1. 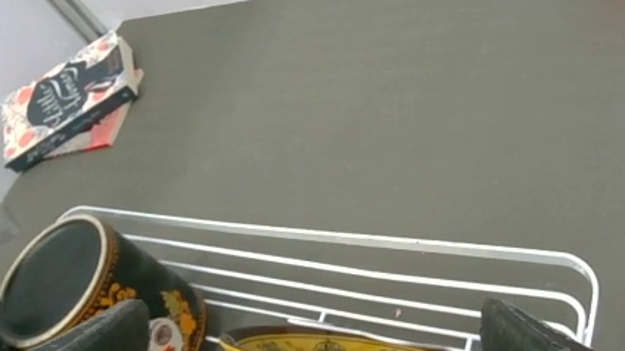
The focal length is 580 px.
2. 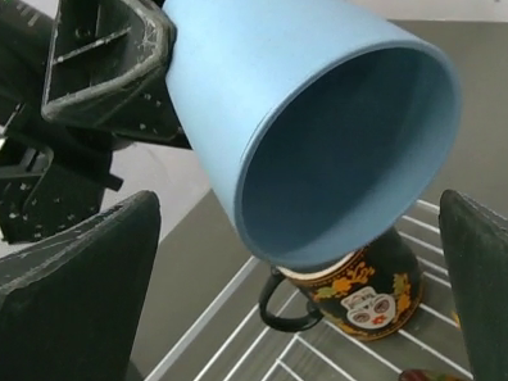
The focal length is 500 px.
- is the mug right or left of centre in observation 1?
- Left
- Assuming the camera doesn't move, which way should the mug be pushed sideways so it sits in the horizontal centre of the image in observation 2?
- Left
